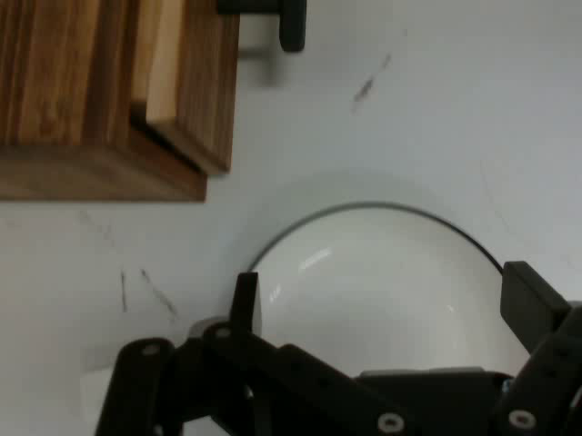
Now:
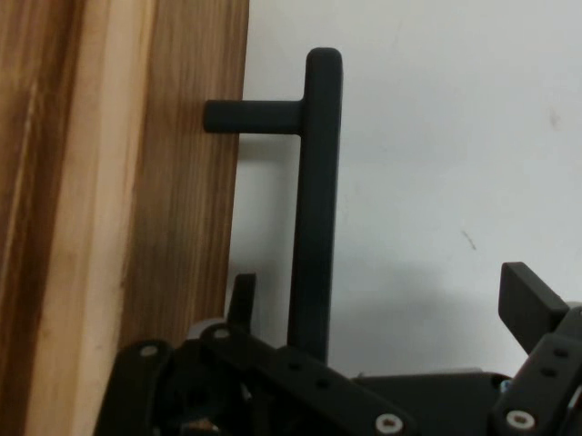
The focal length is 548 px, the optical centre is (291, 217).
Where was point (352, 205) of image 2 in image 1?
out of view
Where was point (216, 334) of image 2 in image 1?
on the gripper
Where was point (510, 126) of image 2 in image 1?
out of view
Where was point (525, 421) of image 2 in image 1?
on the gripper
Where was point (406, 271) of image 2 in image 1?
out of view
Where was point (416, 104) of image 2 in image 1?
out of view
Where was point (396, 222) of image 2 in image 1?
out of view
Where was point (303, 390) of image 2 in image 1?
on the gripper
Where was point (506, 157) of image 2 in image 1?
out of view
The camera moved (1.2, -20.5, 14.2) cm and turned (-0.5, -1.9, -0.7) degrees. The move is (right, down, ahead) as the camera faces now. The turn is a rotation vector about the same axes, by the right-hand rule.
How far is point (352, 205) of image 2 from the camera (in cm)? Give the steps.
Match in image 1: out of view, so can't triangulate
Depth by eye ~ 26.1 cm
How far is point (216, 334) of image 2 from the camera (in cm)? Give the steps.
Match in image 1: it moves with the camera, so can't triangulate
Depth by eye ~ 13.3 cm
